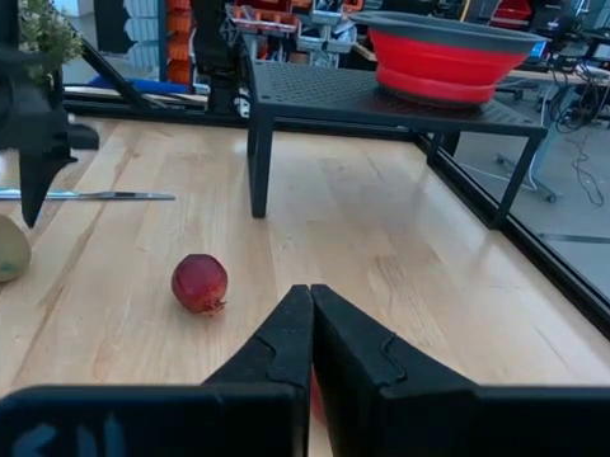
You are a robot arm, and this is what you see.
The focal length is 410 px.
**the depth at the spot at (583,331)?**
0.403 m

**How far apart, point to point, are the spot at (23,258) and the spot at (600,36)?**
4.870 m

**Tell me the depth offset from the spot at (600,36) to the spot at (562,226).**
-1.343 m

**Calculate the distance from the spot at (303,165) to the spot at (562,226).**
2.421 m

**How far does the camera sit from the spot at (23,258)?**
0.325 m

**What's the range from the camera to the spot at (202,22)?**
0.610 m

